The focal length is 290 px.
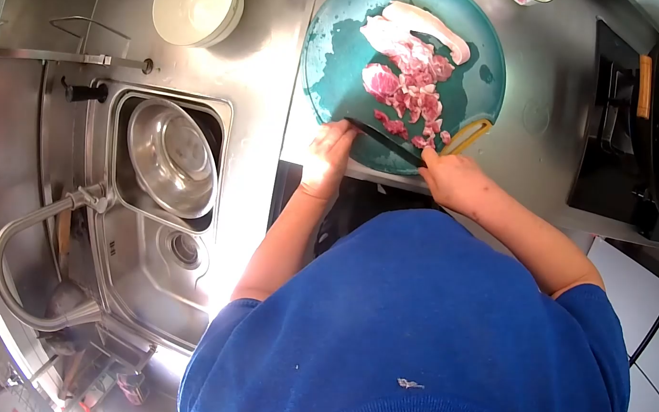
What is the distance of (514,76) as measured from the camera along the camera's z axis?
0.436m

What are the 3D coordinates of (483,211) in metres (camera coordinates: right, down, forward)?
(0.195, 0.013, 0.337)

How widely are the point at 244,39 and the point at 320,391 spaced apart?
52.0 centimetres

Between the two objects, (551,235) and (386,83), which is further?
(386,83)

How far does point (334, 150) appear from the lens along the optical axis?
1.385 ft

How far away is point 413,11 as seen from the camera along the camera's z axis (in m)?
0.369

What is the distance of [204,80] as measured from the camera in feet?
1.557

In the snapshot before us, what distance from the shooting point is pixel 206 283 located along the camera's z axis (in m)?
0.878

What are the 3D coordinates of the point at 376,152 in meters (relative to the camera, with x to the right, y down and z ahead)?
(0.079, -0.088, 0.484)

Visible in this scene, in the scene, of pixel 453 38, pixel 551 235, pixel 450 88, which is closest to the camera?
pixel 551 235

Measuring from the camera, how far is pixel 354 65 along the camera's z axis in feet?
1.420

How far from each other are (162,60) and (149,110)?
5.26 inches

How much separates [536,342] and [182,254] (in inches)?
38.52

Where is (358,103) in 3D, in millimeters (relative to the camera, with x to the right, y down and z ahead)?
(48, -165, 457)

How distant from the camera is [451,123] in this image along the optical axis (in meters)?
0.453

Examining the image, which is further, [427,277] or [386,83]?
[386,83]

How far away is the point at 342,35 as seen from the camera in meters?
0.419

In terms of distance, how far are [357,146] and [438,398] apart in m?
0.401

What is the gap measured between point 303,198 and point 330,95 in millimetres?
173

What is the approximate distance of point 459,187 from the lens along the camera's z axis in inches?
13.88

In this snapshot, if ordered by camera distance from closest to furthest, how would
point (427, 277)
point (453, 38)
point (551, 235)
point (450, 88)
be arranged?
point (427, 277) < point (551, 235) < point (453, 38) < point (450, 88)

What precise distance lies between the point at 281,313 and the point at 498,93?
0.482m
